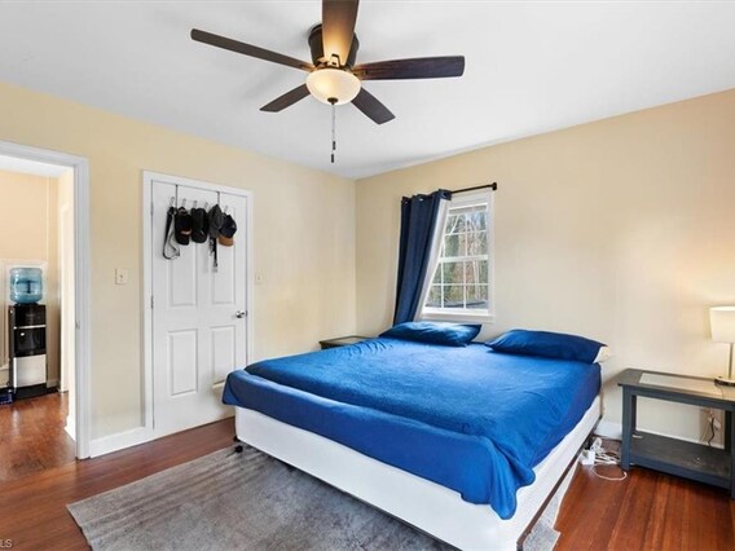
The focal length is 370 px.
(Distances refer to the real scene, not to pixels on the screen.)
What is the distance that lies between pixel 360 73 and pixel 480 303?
257 cm

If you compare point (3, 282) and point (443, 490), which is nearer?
point (443, 490)

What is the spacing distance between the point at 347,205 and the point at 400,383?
2974 millimetres

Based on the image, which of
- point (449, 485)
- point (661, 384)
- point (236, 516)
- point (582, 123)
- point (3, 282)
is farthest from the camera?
point (3, 282)

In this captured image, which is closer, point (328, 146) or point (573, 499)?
point (573, 499)

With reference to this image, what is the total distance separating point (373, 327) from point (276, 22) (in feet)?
11.1

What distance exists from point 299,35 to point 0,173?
14.2 feet

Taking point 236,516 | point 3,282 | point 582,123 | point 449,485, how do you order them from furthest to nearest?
point 3,282, point 582,123, point 236,516, point 449,485

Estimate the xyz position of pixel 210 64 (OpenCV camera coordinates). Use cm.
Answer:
(-93, -126, 224)

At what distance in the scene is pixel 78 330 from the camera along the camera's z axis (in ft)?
8.81

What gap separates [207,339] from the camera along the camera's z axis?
11.0ft

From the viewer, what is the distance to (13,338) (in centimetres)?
400

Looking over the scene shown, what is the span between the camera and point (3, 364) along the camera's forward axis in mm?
4181

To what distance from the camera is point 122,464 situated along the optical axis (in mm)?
2581

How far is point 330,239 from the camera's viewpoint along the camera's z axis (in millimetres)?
4509

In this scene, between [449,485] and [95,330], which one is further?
[95,330]

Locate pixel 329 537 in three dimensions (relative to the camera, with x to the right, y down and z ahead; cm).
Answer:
(-18, 126, 180)

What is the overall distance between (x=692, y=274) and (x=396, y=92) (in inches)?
96.2

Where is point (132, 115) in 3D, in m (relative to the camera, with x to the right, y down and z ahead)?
(-1.81, -1.23, 2.90)

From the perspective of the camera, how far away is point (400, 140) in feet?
11.2

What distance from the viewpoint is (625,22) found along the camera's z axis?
1.86m

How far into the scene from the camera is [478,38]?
1982mm

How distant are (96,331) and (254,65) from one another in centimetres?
218
